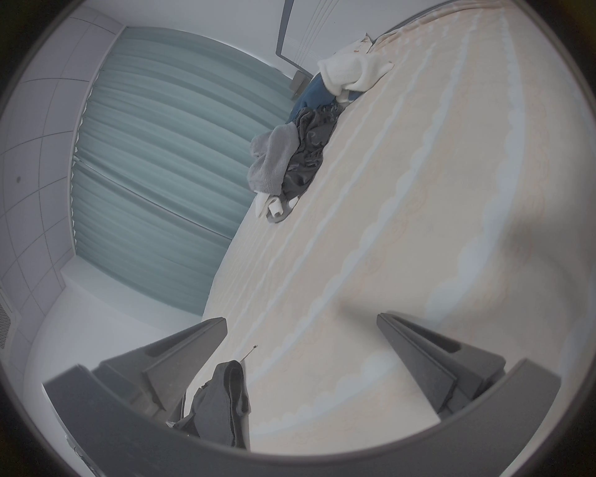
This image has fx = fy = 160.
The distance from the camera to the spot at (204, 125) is 1.136 m.
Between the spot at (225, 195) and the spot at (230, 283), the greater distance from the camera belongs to the spot at (225, 195).
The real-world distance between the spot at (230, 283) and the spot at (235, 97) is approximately 1.526 m.
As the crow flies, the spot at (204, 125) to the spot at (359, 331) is 1.734 m.
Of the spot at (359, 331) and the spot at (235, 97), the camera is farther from the spot at (235, 97).
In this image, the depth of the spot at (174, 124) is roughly 1.048 m.
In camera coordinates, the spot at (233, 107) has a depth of 1.122 m.
